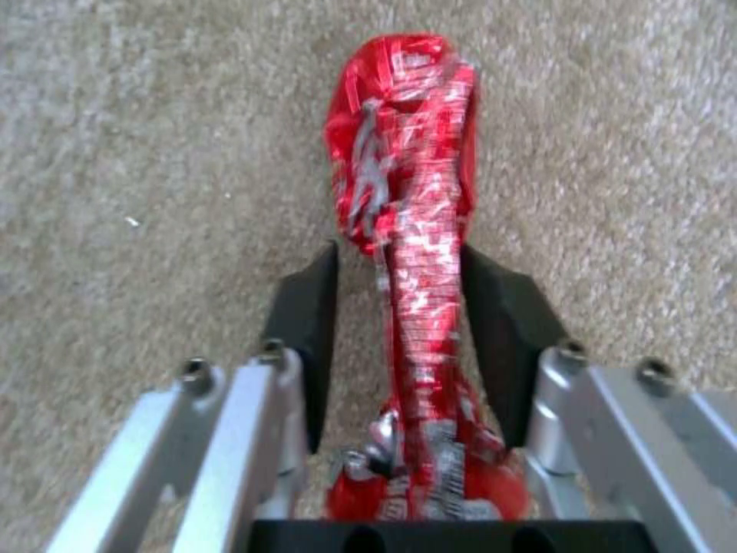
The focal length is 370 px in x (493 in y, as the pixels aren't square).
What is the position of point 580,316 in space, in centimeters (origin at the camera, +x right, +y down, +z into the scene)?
(8.0, 1.1, 14.0)

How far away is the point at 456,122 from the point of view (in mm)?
106

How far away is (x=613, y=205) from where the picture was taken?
145 mm

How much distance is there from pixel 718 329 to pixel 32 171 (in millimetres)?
270

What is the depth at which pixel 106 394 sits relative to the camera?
0.140 meters

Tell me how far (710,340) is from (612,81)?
8.4cm

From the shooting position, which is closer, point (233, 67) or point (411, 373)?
point (411, 373)

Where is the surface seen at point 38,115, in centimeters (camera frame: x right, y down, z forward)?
(-13.3, -4.9, 14.9)

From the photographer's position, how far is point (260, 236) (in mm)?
145

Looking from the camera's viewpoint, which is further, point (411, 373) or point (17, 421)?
point (17, 421)

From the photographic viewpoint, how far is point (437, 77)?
10.8 cm

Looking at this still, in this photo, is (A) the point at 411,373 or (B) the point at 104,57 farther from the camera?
(B) the point at 104,57

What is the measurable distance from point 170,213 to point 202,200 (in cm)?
1.3

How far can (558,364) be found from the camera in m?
0.075

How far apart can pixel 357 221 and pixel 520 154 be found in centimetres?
7.5

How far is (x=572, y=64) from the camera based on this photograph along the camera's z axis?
14.9 centimetres

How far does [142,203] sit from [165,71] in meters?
0.042

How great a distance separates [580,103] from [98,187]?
19.4 centimetres

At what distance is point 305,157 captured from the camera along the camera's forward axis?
5.79 inches

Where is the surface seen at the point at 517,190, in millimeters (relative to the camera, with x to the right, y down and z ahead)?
(58, -25, 145)

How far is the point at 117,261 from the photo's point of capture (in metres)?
0.144
